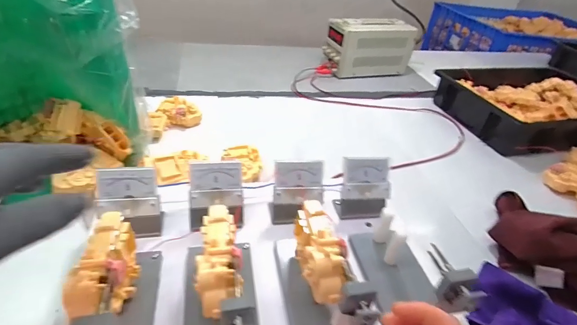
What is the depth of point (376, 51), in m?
0.973
